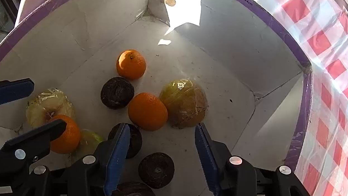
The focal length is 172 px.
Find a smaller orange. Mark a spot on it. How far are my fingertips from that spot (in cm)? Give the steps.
Where the fingertips would meet: at (163, 133), depth ≈ 12.9 cm
Smaller orange: at (131, 64), depth ≈ 20.9 cm
Forward = object depth - fingertip depth = 20.9 - 12.9 = 8.0 cm
Right of the fingertips ≈ -3.9 cm
Down from the fingertips ≈ -6.3 cm
Total distance = √(forward² + right² + down²) = √(8.0² + (-3.9)² + (-6.3)²) = 10.9 cm
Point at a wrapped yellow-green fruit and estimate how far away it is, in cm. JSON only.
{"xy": [184, 102], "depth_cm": 19.6}
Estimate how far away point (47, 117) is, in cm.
16.5
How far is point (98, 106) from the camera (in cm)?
21.3
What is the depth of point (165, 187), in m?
0.184
